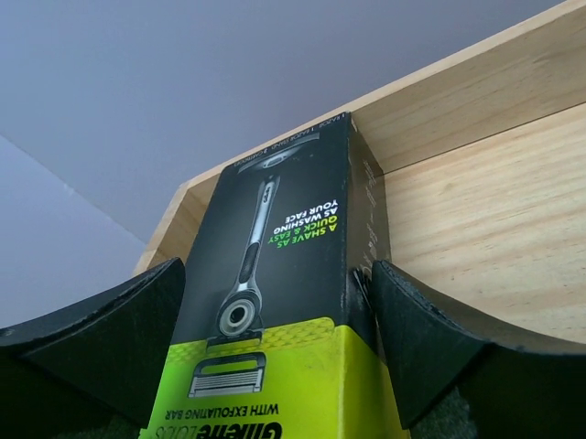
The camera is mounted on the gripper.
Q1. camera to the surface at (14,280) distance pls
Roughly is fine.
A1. 39 centimetres.

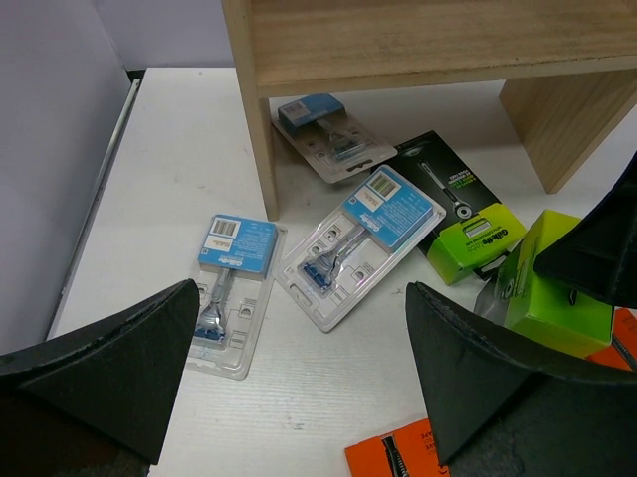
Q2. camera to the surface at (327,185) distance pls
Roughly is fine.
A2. 55 centimetres.

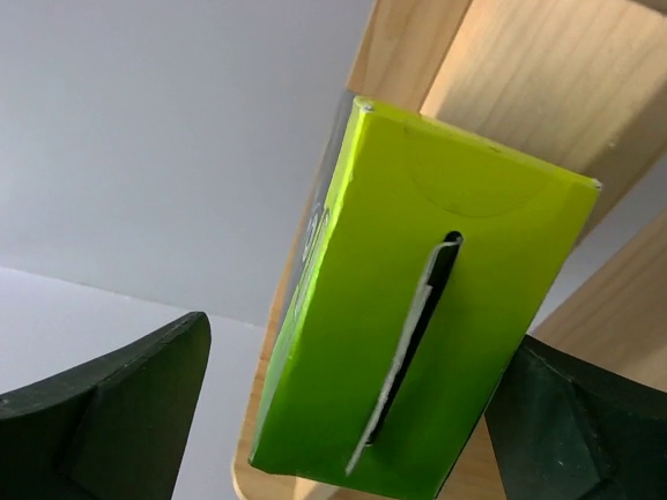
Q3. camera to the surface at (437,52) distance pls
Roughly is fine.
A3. 27 centimetres.

